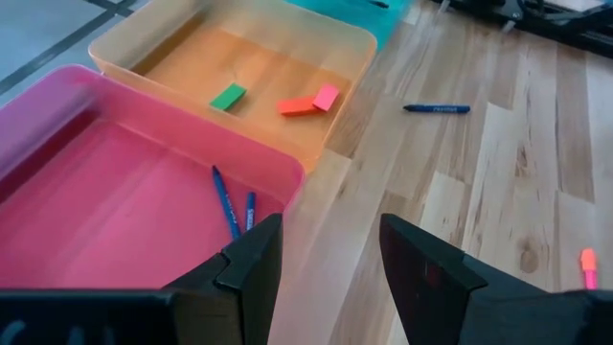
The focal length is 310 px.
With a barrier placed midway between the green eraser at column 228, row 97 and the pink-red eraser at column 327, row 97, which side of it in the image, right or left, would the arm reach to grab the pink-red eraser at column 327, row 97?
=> Right
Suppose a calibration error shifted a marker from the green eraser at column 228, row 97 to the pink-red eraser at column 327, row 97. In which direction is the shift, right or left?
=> Right
